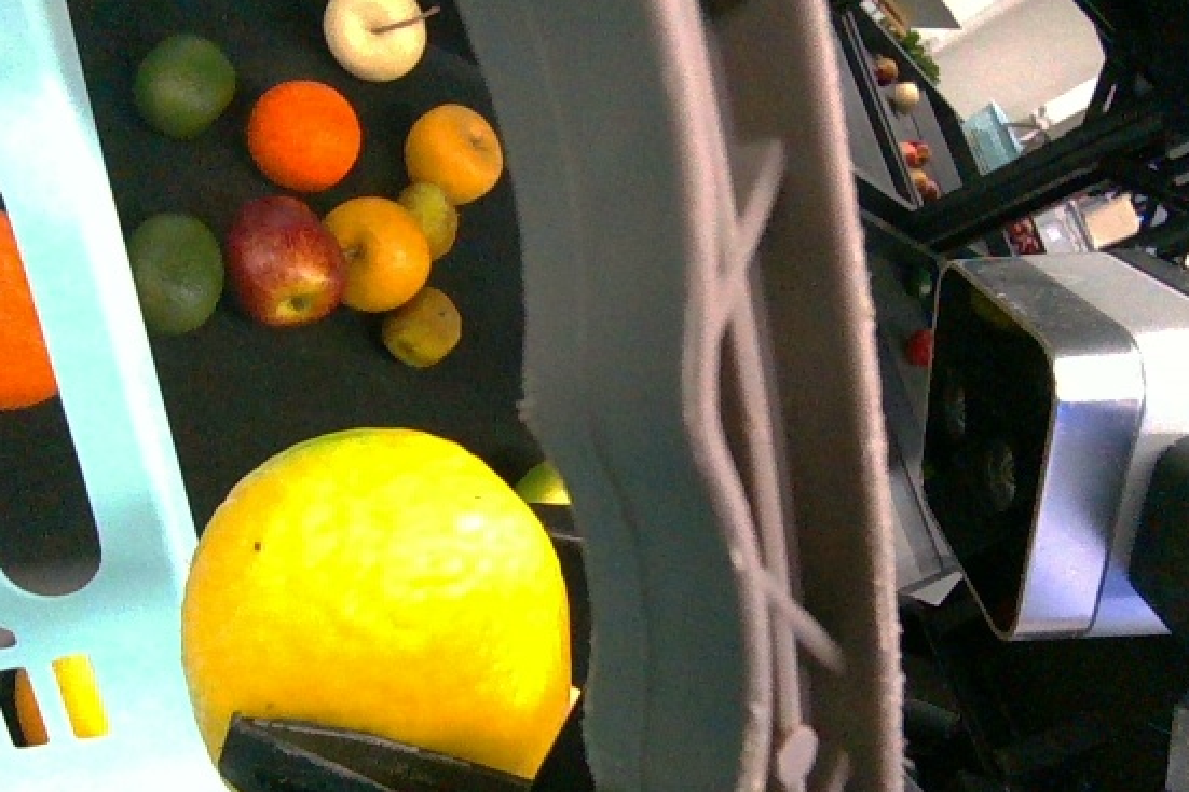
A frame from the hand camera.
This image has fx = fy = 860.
Query: Would a gripper nudging the lemon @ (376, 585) straight to the image's vertical midline push it right or left?
Result: right
Query: Seen through the back of a slide of this image, which side holds the lemon, right or left?
Result: right
